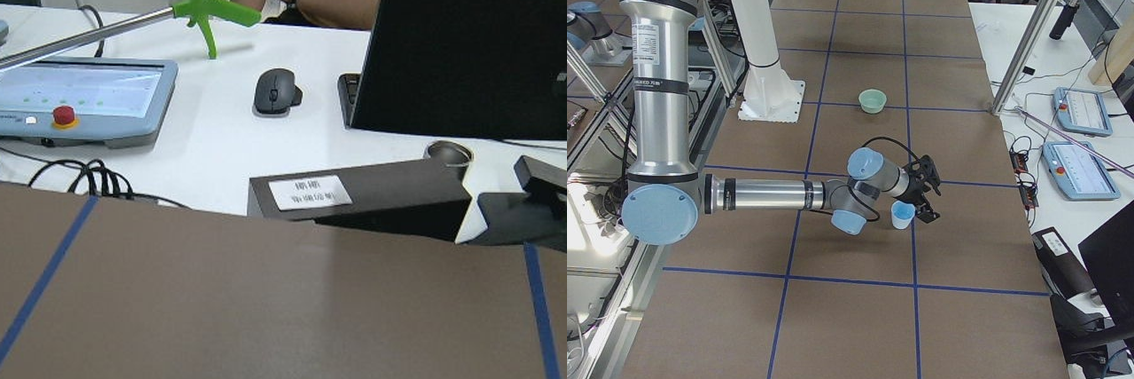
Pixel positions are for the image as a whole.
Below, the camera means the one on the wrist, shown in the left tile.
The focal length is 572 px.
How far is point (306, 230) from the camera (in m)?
0.527
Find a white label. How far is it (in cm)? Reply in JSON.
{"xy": [309, 192], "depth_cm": 60.7}
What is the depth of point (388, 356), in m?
0.429
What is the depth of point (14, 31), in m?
1.068
